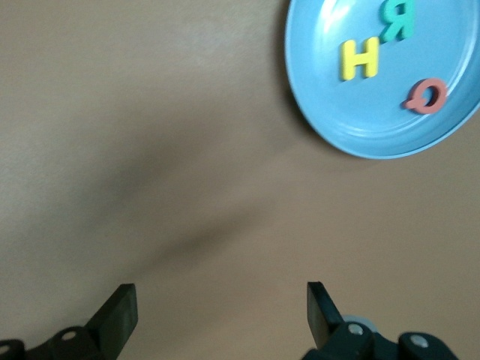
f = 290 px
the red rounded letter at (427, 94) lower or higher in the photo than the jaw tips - higher
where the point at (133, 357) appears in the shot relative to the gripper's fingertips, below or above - below
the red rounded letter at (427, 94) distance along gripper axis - 11.8 centimeters
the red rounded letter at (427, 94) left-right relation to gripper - right
